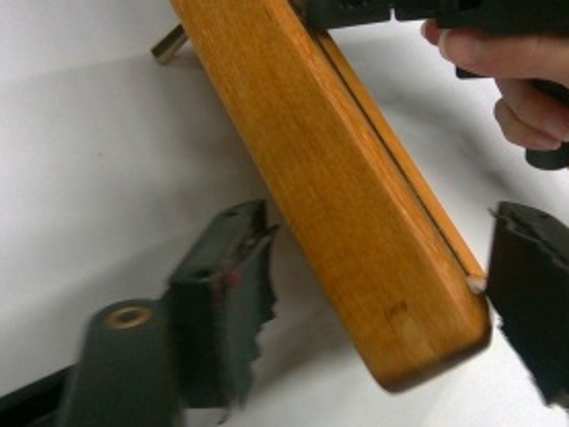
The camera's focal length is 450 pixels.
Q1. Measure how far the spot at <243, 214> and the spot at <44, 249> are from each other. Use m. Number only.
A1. 0.070

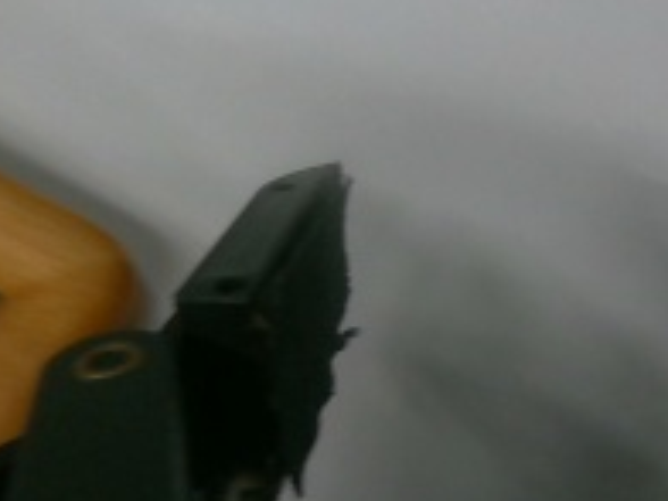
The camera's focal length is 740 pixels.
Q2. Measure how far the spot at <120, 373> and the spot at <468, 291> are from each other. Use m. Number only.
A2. 0.069

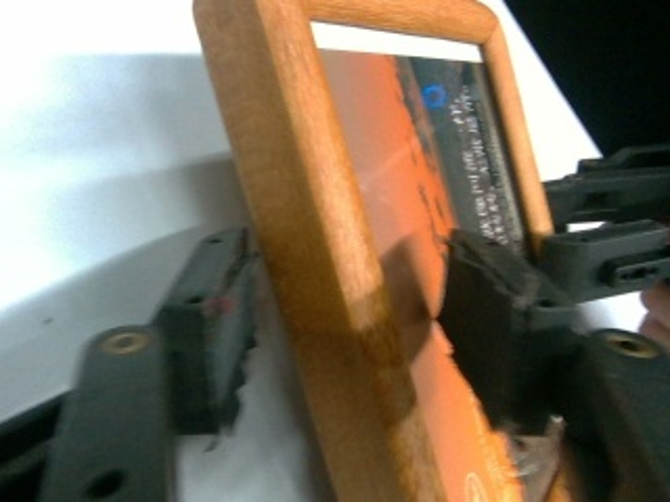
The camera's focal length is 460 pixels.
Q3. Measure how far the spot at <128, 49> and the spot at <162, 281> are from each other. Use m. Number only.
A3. 0.071

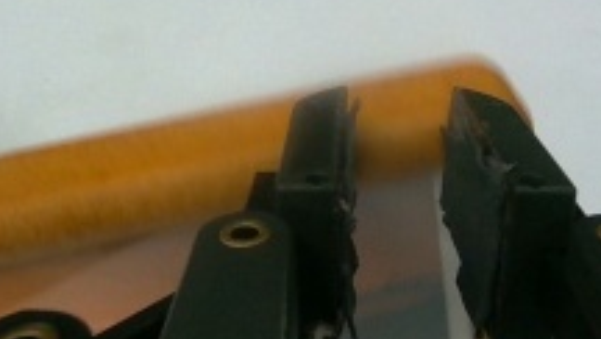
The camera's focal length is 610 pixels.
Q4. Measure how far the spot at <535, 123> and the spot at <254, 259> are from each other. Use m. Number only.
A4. 0.248

